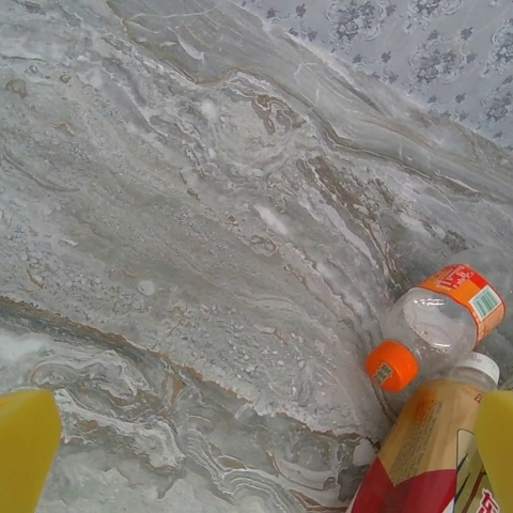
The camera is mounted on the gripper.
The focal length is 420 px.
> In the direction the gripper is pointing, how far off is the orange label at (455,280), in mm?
207 millimetres
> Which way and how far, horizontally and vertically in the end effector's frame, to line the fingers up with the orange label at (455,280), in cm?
14.2 centimetres right, 7.9 centimetres down
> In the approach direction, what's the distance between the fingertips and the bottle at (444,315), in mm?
176 millimetres
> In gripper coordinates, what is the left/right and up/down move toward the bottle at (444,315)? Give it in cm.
12.4 centimetres right, 9.0 centimetres down
